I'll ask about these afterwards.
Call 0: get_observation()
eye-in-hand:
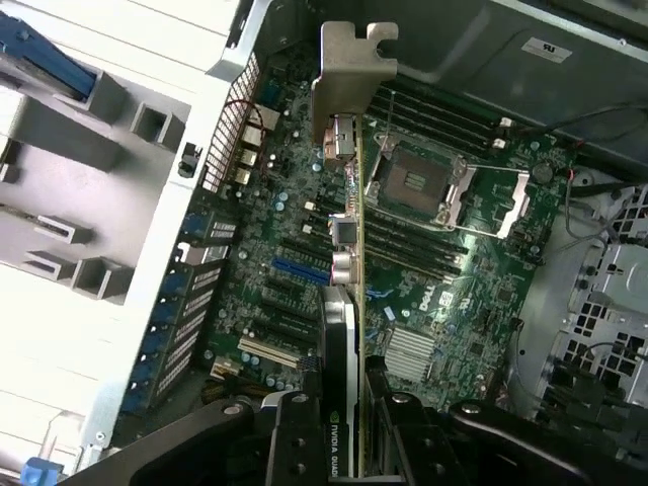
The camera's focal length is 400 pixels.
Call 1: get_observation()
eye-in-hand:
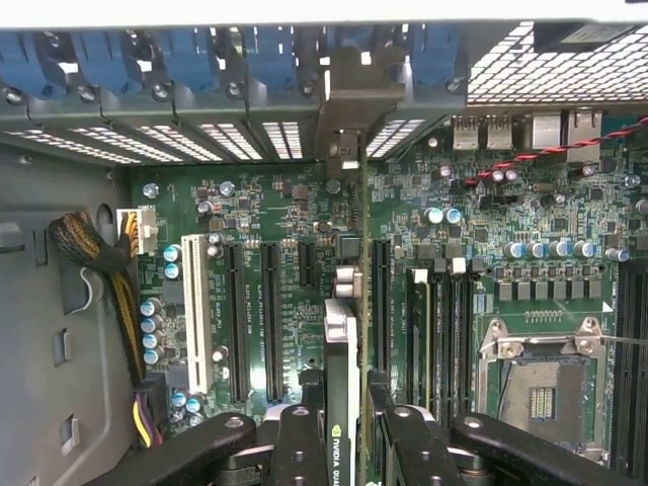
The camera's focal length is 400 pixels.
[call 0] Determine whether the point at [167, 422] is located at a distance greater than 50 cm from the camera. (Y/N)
N
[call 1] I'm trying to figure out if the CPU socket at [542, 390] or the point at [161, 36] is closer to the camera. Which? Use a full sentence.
In the depth comparison of the CPU socket at [542, 390] and the point at [161, 36], the closer one is the point at [161, 36].
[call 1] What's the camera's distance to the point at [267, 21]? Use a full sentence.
The z-distance from the camera to the point at [267, 21] is 7.0 cm.
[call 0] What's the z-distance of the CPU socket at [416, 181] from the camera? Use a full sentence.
From the lens, the CPU socket at [416, 181] is about 37.9 cm away.
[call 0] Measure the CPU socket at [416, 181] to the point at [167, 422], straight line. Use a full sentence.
Going straight from the CPU socket at [416, 181] to the point at [167, 422] covers 28.9 cm.
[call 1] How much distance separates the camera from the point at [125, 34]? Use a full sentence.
The camera sees the point at [125, 34] at a depth of 9.8 cm.
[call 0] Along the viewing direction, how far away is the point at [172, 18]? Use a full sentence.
The distance between the camera and the point at [172, 18] comes out to 38.9 cm.
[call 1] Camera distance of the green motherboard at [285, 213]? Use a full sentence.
The estimated depth of the green motherboard at [285, 213] from the camera is 22.1 cm.
